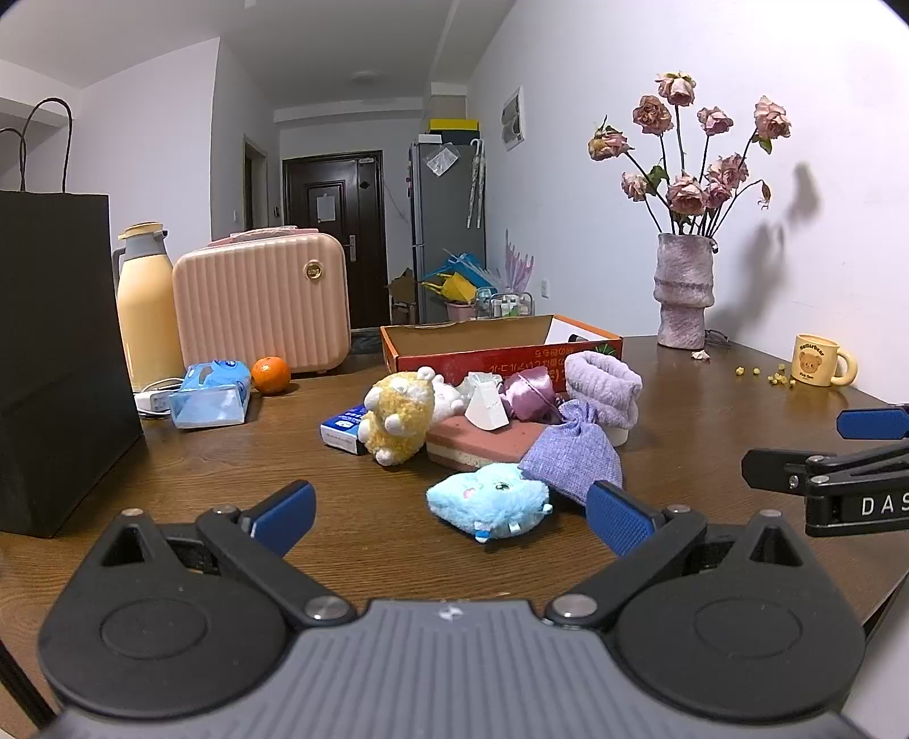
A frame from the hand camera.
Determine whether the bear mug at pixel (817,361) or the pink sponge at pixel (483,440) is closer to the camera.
the pink sponge

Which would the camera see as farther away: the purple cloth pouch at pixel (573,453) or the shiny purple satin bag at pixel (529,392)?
the shiny purple satin bag

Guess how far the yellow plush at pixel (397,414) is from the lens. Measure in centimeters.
35.2 centimeters

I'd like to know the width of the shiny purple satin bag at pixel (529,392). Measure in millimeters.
50 millimeters

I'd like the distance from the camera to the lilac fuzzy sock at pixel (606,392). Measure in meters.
0.391 meters

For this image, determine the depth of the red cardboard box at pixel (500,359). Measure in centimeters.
54.3 centimeters

